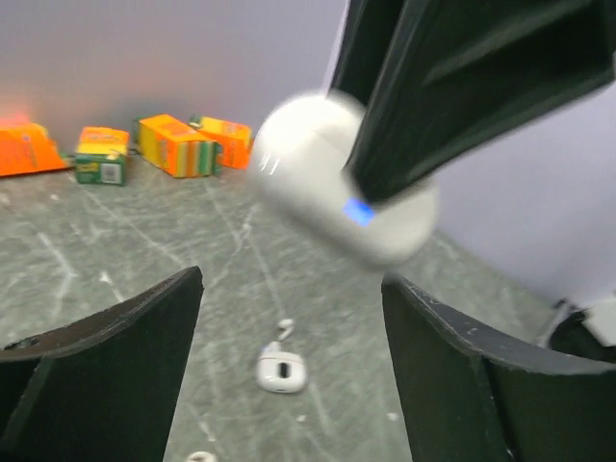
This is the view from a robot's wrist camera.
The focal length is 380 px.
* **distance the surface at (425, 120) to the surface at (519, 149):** 69 centimetres
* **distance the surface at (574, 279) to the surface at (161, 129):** 79 centimetres
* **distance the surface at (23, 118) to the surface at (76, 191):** 16 centimetres
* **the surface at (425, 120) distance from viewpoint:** 10 centimetres
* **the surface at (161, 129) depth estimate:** 67 centimetres
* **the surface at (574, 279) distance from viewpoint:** 67 centimetres
